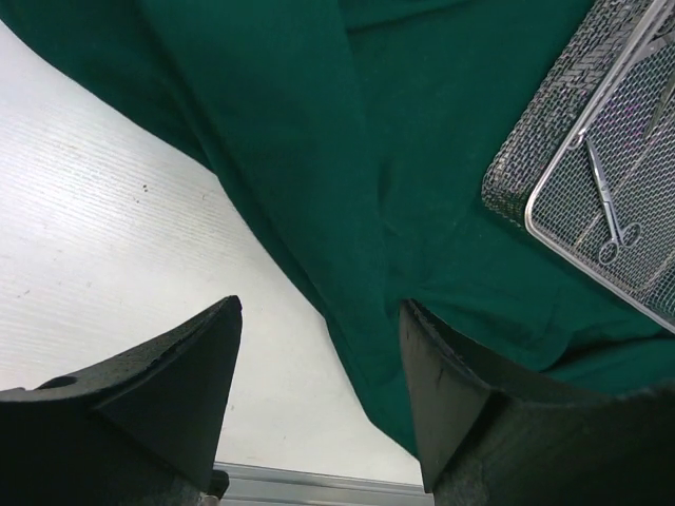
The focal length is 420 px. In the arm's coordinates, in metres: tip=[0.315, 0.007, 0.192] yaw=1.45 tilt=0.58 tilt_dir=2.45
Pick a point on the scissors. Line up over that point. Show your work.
Scissors: at (622, 237)
Where the gripper would land: (253, 195)
Gap right in the image ≈ 0.401 m
Gap up in the image ≈ -0.081 m
Image right, in the arm's axes = (cos(yaw), sin(yaw)) = (cos(1.45), sin(1.45)) = (0.121, 0.993)
Image up, in the arm's axes = (-sin(yaw), cos(yaw)) = (-0.993, 0.121)
Move = gap right × image right + gap up × image up = 0.401 × (0.121, 0.993) + (-0.081) × (-0.993, 0.121) = (0.129, 0.388) m
New position = tip + move = (0.315, 0.007) + (0.129, 0.388) = (0.444, 0.395) m
Length of the move = √(0.129² + 0.388²) = 0.409 m
Lined up before moving (within 0.02 m)? 0.409 ≥ 0.02, so no
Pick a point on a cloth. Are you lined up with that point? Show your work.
Cloth: at (350, 121)
Where the gripper would land: (253, 195)
Gap right in the image ≈ 0.068 m
Gap up in the image ≈ 0.049 m
Image right, in the arm's axes = (cos(yaw), sin(yaw)) = (cos(1.45), sin(1.45)) = (0.121, 0.993)
Image up, in the arm's axes = (-sin(yaw), cos(yaw)) = (-0.993, 0.121)
Move = gap right × image right + gap up × image up = 0.068 × (0.121, 0.993) + 0.049 × (-0.993, 0.121) = (-0.040, 0.073) m
New position = tip + move = (0.315, 0.007) + (-0.040, 0.073) = (0.275, 0.080) m
Length of the move = √((-0.040)² + 0.073²) = 0.083 m
Lined up (within 0.02 m)? 0.083 ≥ 0.02, so no
